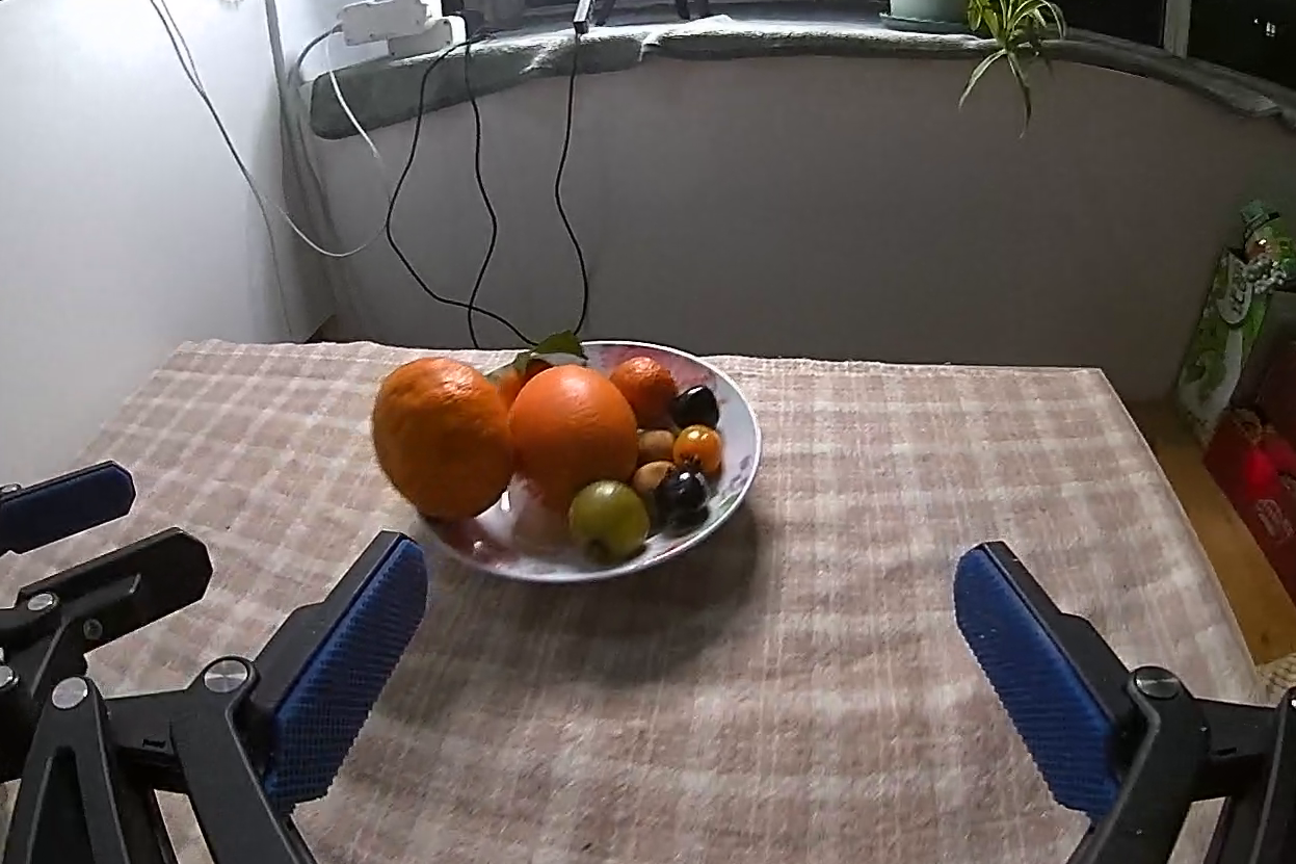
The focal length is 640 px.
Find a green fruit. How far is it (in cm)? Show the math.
Location: (609, 518)
Opposite edges: (571, 506), (648, 532)
Apparent size = sqrt((648 - 571)^2 + (532 - 506)^2) = 81 px
Physical size: about 3.4 cm
Depth = focal length * physical size / apparent size = 640 * 3.4 / 81 = 26.9 cm
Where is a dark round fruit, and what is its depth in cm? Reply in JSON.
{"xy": [695, 404], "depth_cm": 32.4}
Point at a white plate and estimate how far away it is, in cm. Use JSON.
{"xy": [517, 541], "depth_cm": 28.4}
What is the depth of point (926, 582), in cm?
26.7
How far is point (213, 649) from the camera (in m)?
0.23
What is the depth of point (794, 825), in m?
0.18
